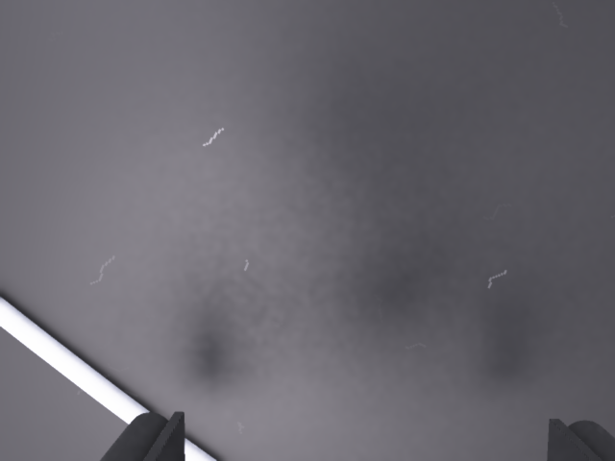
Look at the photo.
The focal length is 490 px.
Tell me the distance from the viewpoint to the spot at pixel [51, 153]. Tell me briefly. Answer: Approximately 14.6 cm.
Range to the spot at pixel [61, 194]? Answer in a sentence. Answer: It's about 14.7 cm away.
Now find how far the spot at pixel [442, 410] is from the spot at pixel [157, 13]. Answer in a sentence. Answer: It comes to 14.5 cm.
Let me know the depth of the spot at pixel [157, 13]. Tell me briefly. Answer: Roughly 14.3 cm from the viewpoint.
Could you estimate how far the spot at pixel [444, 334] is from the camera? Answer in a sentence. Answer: It's about 15.0 cm away.
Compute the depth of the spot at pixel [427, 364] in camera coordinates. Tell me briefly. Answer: Depth: 15.0 cm.
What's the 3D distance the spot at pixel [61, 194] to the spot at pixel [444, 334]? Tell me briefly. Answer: Best guess: 12.2 cm.
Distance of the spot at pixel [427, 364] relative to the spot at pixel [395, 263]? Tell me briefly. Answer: Roughly 3.2 cm in a straight line.
